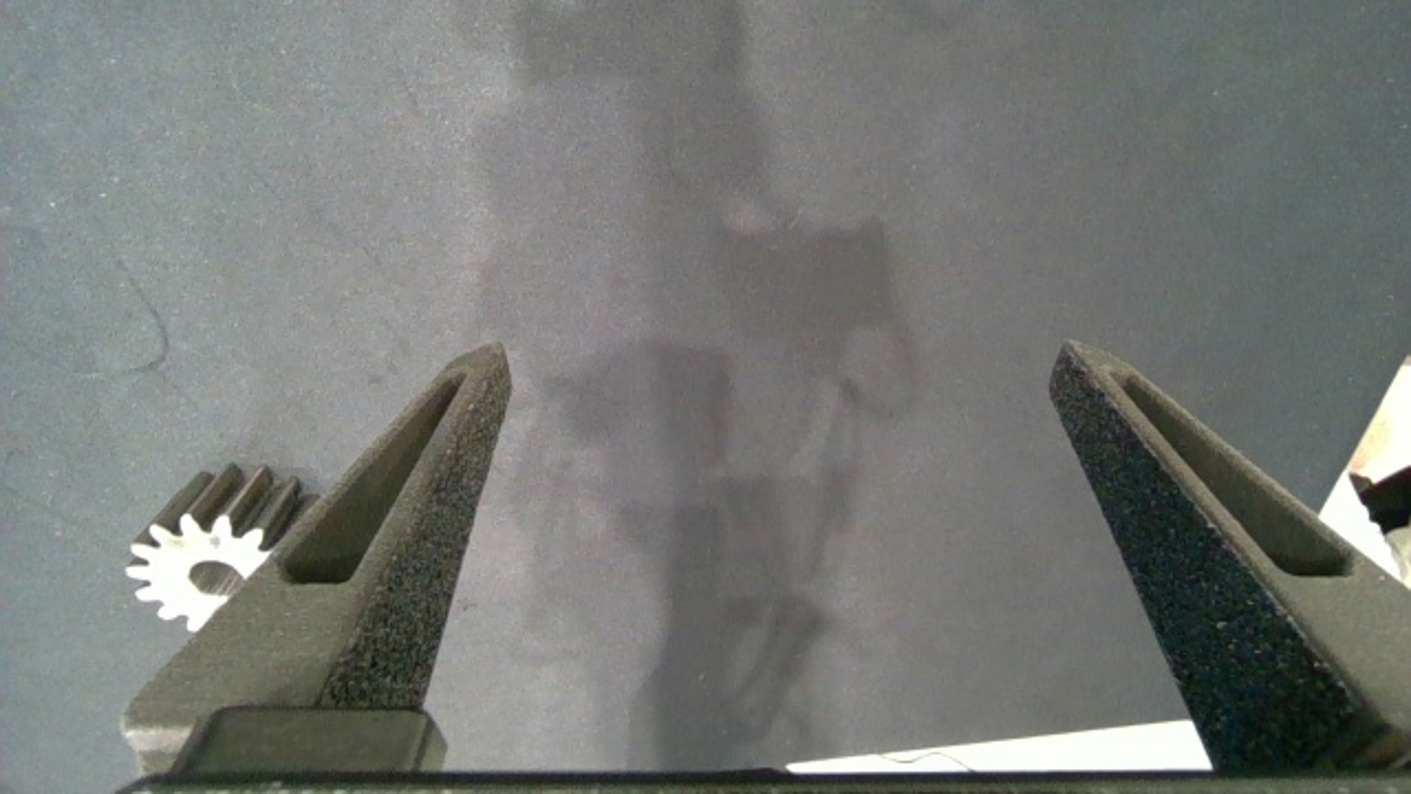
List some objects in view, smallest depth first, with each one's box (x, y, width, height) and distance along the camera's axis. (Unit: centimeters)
black plastic part: [1052, 342, 359, 430], 7.2 cm
white gear: [126, 514, 143, 119], 22.4 cm

